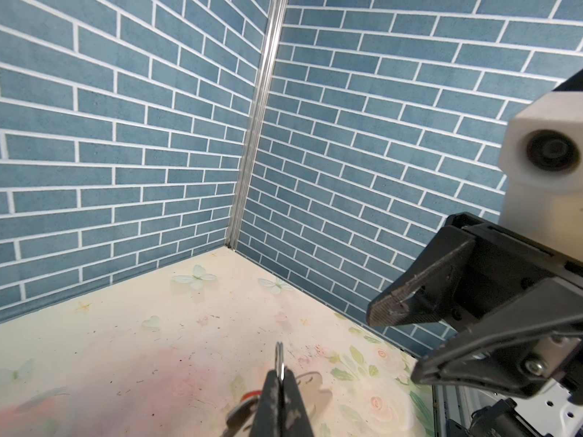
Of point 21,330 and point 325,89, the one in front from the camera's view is point 21,330.
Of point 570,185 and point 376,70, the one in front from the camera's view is point 570,185.
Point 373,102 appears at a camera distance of 66.3 cm.
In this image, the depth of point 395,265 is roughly 69.1 cm.
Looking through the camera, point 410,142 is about 63.7 cm away.
